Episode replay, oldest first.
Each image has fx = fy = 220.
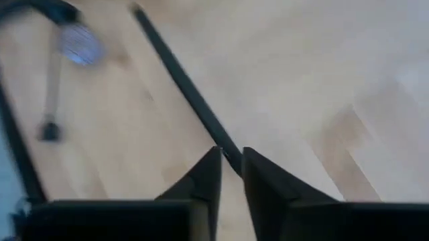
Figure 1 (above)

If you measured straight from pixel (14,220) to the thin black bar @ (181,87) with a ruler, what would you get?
Looks like 327 millimetres.
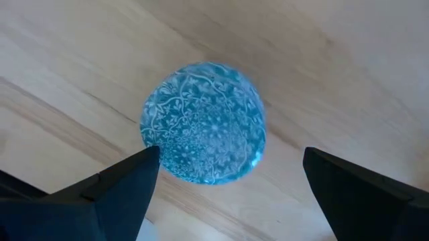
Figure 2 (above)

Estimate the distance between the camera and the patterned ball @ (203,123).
About 95 millimetres from the camera.
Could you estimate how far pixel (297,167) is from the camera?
Roughly 152 millimetres.
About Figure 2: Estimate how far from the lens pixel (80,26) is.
122 millimetres from the camera.
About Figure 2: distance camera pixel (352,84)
I'd estimate 121 millimetres.
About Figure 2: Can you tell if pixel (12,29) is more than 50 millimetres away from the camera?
yes
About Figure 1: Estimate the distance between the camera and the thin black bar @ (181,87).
About 375 millimetres.
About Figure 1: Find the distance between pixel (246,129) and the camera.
Close to 360 millimetres.
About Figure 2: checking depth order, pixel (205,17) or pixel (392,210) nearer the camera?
Looks like pixel (392,210).
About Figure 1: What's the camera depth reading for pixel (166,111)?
372 millimetres, roughly.
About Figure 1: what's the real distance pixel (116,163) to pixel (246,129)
~224 millimetres
